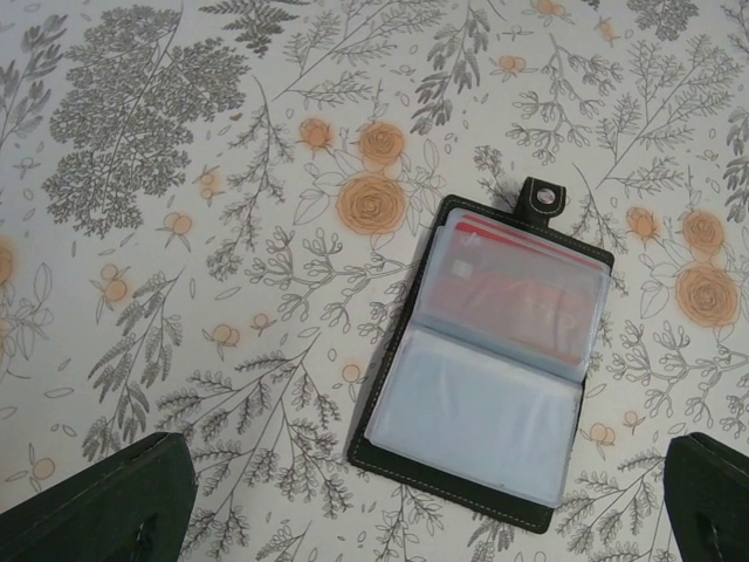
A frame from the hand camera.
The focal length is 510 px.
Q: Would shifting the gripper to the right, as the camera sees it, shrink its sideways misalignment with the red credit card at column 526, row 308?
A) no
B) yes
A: B)
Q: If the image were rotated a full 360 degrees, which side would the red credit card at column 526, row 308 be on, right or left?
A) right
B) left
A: A)
